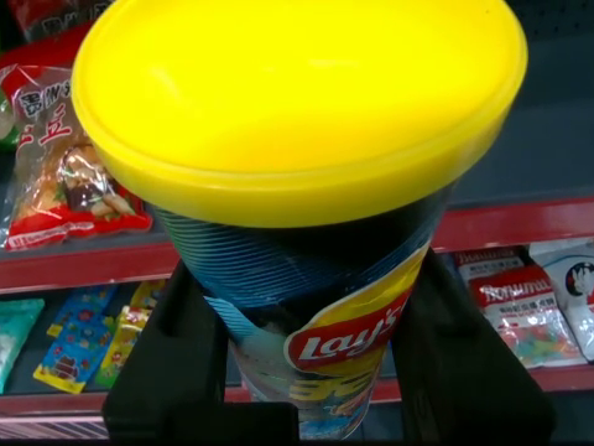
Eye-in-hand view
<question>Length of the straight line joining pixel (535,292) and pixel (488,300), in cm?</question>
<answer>Somewhere around 7.6 centimetres.</answer>
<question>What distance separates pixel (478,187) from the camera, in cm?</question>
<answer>Estimated at 38.7 centimetres.</answer>
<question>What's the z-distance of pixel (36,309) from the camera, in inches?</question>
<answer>Maybe 33.5 inches.</answer>
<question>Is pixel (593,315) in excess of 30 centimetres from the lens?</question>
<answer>yes</answer>
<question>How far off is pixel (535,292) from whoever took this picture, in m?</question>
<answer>The camera is 0.702 metres from pixel (535,292).</answer>
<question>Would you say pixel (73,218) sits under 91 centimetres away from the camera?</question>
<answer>yes</answer>
